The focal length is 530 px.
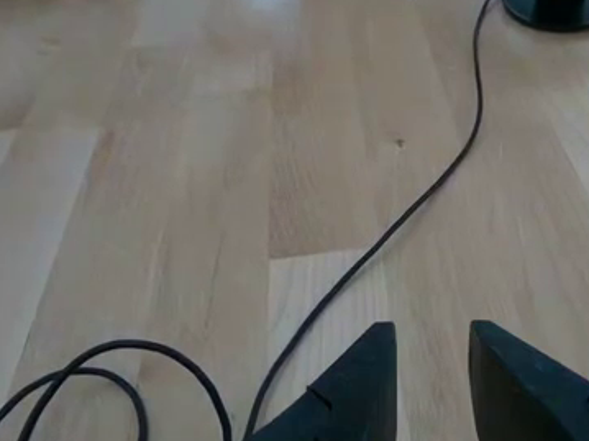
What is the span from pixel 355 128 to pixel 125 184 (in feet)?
0.355

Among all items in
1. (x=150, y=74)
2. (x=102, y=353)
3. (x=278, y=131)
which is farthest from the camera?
(x=150, y=74)

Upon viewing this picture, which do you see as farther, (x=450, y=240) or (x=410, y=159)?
(x=410, y=159)

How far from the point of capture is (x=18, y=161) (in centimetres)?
28.2

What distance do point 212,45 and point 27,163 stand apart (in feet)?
0.396

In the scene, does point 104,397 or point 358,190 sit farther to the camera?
point 358,190

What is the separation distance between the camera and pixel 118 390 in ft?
0.609

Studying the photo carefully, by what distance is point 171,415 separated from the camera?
176 millimetres

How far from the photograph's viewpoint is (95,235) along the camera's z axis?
23.9 centimetres

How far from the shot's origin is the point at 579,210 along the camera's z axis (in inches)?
7.90

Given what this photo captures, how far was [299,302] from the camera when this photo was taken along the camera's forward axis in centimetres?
19.6

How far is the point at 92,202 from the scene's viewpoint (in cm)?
25.3

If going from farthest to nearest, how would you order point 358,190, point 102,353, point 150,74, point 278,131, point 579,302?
point 150,74
point 278,131
point 358,190
point 102,353
point 579,302

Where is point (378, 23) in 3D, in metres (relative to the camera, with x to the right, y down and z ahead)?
(0.050, -0.117, 0.320)

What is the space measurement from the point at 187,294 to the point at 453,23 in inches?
8.62

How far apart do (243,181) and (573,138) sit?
0.494 feet

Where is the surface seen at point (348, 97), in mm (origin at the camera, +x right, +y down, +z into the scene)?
(28, -63, 276)

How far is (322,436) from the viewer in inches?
2.36

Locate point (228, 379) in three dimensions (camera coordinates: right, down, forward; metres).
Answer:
(-0.021, 0.053, 0.181)

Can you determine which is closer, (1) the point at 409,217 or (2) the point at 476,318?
(2) the point at 476,318

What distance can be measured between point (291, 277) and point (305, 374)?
41mm

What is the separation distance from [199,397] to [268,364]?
2.4cm

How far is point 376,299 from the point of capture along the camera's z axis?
191 millimetres
